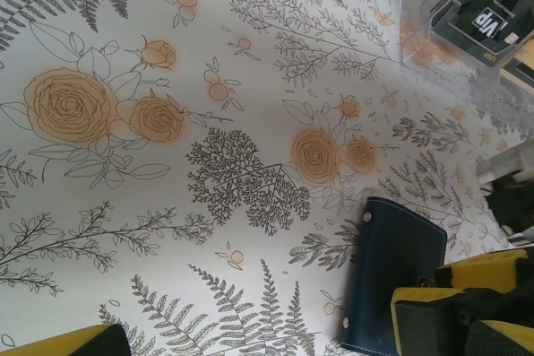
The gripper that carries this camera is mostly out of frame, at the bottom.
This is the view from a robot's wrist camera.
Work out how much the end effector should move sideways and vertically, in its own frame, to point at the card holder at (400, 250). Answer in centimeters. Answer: Right: 7.7 cm, then down: 6.3 cm.
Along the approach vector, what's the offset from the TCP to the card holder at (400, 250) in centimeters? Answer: Approx. 14.4 cm.
